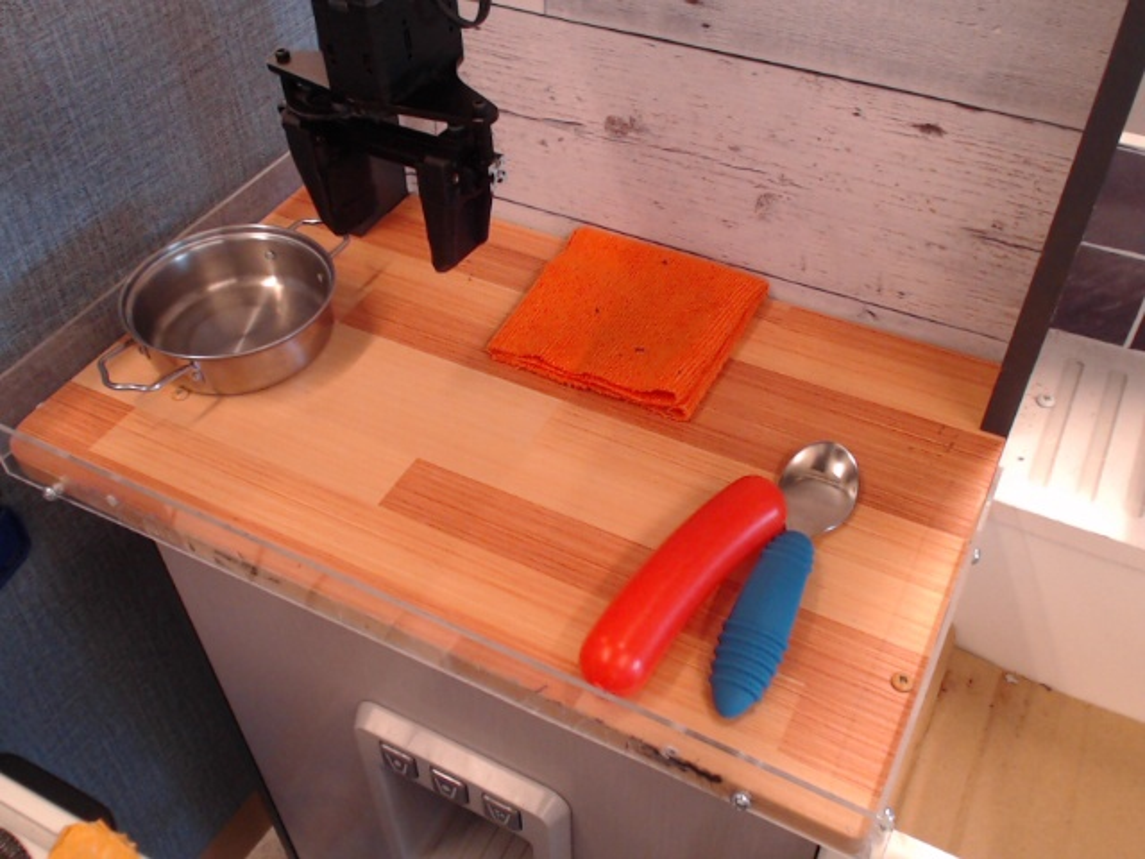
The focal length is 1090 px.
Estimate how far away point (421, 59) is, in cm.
38.7
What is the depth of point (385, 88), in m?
0.377
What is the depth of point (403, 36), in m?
0.374
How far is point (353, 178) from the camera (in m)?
0.438
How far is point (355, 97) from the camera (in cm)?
38.6
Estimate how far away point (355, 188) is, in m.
0.441
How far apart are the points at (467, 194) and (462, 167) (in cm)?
1.2
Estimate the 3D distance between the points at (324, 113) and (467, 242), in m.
0.073
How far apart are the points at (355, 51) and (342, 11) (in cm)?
1.3
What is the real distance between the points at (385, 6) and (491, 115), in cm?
4.9
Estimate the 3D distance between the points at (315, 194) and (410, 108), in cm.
7.1
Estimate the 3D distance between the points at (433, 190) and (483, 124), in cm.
3.3
